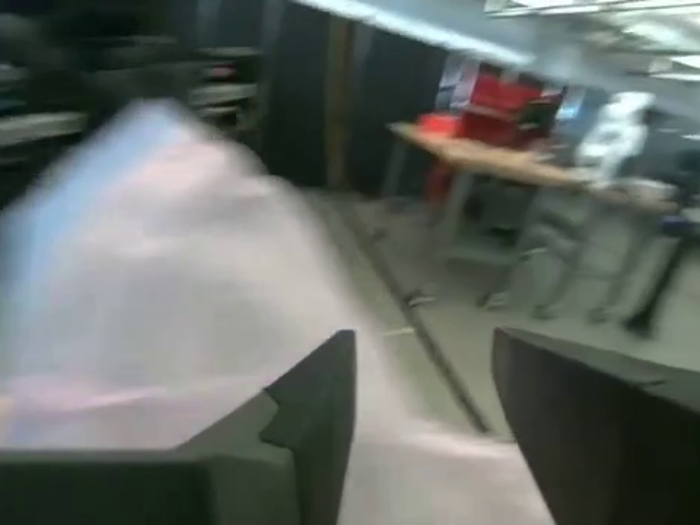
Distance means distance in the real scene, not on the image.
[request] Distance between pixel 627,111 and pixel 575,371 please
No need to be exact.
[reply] The estimated distance from pixel 575,371 to pixel 627,111 is 329 cm.
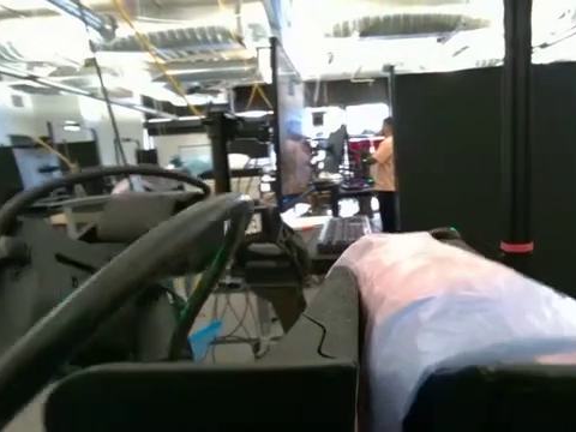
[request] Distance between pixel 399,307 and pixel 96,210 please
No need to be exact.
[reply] The estimated distance from pixel 96,210 to pixel 399,307 is 210 cm.
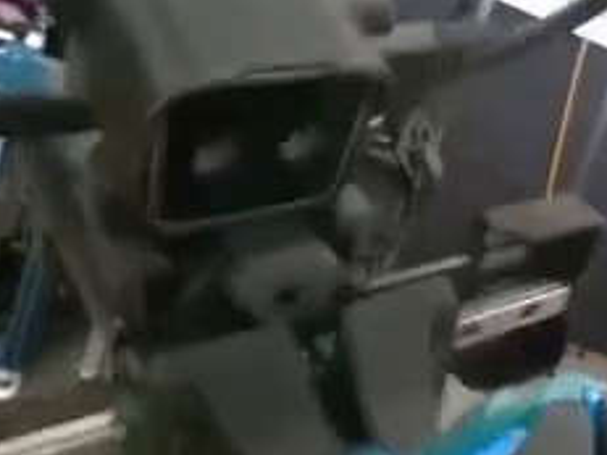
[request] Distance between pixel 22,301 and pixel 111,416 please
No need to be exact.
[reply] The estimated distance from pixel 111,416 to pixel 22,301 is 240 cm.
